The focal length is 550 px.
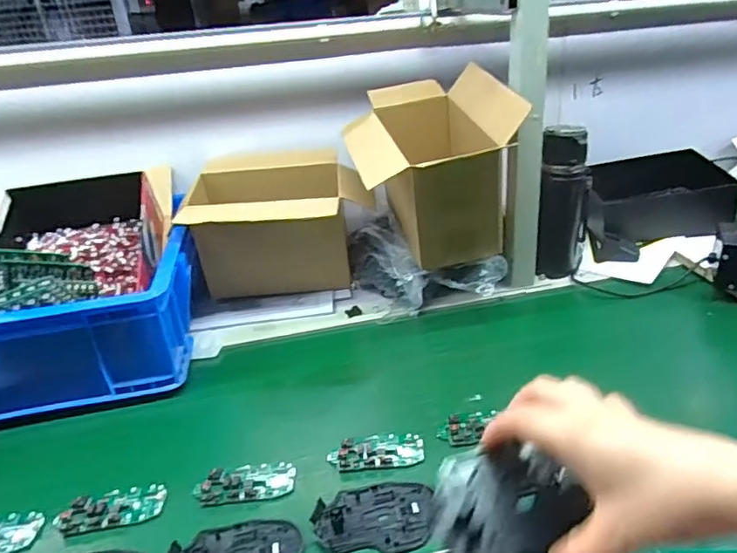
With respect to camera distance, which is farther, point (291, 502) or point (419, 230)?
point (419, 230)

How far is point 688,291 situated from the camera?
0.85 metres

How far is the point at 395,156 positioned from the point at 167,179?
42.8 centimetres

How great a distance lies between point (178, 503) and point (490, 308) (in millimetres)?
518

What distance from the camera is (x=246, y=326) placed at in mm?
832

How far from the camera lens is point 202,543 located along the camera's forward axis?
50.5 centimetres

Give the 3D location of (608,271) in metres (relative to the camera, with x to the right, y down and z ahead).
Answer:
(0.400, -0.008, 0.884)

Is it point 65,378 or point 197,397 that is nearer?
point 65,378

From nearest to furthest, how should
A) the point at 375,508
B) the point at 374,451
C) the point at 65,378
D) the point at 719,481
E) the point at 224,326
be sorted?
the point at 719,481 → the point at 375,508 → the point at 374,451 → the point at 65,378 → the point at 224,326

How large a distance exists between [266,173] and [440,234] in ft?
1.13

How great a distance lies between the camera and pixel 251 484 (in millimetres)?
558

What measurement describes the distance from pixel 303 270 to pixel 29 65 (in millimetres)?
564

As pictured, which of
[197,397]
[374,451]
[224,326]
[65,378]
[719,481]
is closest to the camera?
[719,481]

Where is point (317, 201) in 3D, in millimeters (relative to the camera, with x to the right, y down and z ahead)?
(-77, -113, 835)

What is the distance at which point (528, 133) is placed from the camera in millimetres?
742

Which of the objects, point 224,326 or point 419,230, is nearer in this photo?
point 419,230

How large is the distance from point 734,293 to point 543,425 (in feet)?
2.06

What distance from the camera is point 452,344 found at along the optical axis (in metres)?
0.85

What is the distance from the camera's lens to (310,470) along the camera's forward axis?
57.3 centimetres

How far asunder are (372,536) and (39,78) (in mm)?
927

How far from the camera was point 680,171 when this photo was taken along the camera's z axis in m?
1.03

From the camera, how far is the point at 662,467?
0.25 m

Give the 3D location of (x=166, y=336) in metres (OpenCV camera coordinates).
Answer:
(-0.246, 0.073, 0.684)
